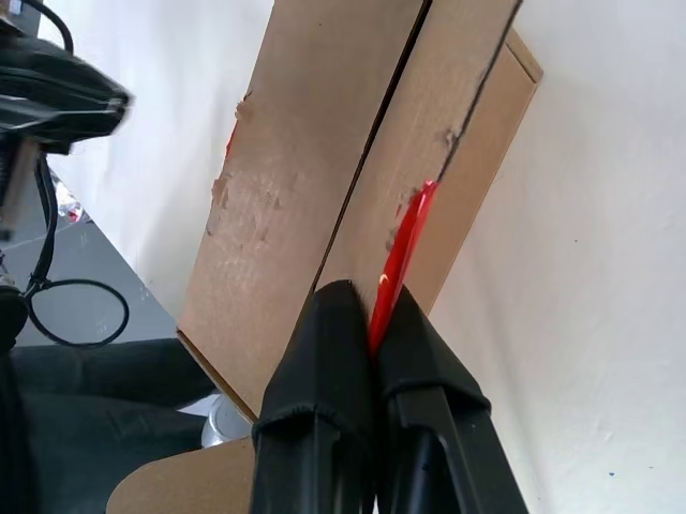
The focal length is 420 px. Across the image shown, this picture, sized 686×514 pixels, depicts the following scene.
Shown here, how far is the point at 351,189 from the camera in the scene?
0.115 metres

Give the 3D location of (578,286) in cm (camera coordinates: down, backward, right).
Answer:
(1.3, -17.1, 9.8)

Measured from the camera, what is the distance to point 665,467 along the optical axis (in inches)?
6.14

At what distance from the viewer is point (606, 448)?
6.59 inches

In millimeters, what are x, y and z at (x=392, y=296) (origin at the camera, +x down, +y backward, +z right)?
(7, -68, 9)

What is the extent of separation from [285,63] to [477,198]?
9.8cm

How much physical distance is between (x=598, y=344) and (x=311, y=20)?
0.525ft

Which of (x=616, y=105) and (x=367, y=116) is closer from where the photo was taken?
(x=367, y=116)

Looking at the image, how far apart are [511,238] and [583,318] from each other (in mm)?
43

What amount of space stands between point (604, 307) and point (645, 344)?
0.019m

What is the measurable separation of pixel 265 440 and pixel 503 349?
0.153 m

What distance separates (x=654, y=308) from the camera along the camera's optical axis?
0.157 m

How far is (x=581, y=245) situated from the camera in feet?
0.557

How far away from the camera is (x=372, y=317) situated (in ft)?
0.224

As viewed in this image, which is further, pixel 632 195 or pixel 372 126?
pixel 632 195

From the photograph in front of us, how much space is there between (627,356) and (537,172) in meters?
0.081

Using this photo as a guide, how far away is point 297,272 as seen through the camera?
12.7cm

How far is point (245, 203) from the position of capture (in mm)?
141

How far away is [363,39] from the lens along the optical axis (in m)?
0.112

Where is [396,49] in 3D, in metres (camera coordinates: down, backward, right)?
(-0.051, -0.104, 0.014)

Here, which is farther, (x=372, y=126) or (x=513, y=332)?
(x=513, y=332)
